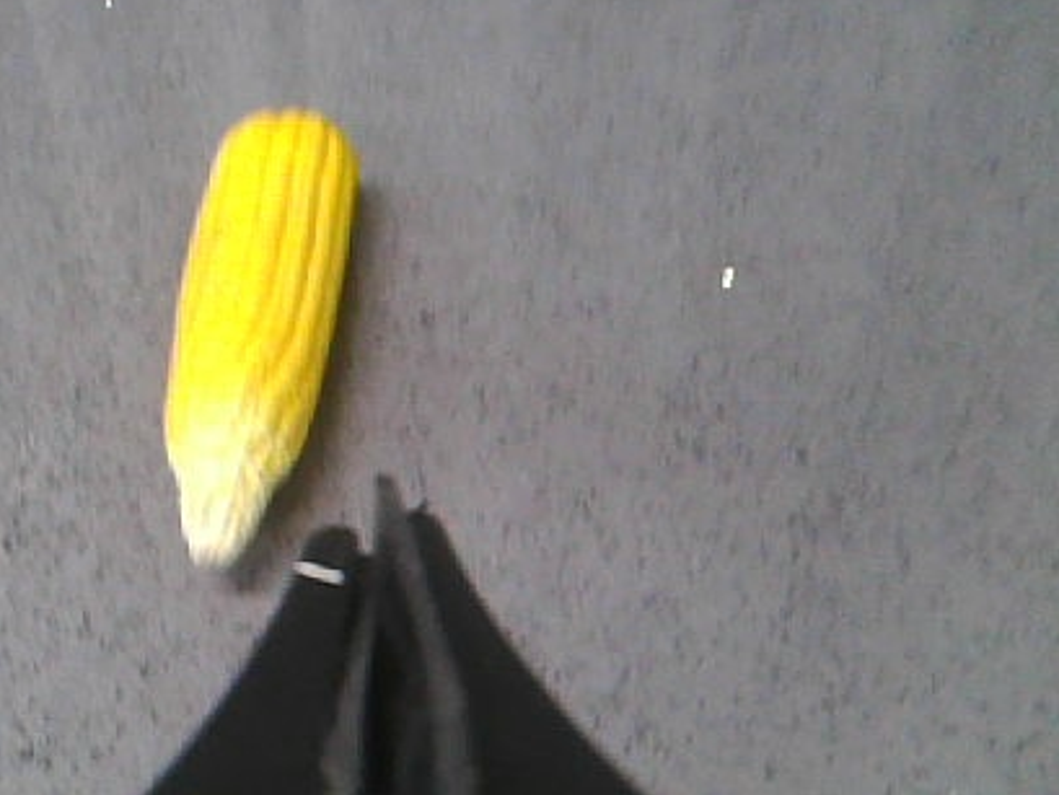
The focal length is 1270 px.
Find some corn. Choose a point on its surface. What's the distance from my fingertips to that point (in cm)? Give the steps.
Where the fingertips would meet: pixel (389, 620), depth ≈ 11.7 cm
Corn: pixel (275, 211), depth ≈ 40.8 cm
Ahead = object depth − fingertip depth = 40.8 − 11.7 = 29.1 cm
Right of the fingertips ≈ -2.9 cm
Down from the fingertips ≈ -5.1 cm
Straight-line distance = √(ahead² + right² + down²) = √(29.1² + (-2.9)² + (-5.1)²) = 29.7 cm
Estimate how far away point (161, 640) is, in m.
0.343
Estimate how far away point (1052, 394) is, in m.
0.397
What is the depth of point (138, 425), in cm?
40.0
